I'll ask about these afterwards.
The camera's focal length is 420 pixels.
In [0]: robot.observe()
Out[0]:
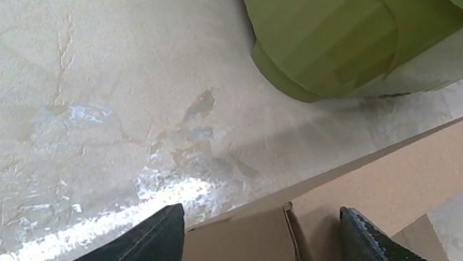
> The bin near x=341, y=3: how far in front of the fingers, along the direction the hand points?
roughly 145 millimetres
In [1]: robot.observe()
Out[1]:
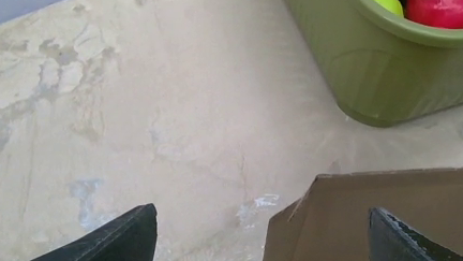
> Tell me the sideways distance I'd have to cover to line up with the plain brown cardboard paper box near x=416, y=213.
right: 96 millimetres
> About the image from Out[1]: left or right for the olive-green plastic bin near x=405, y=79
right
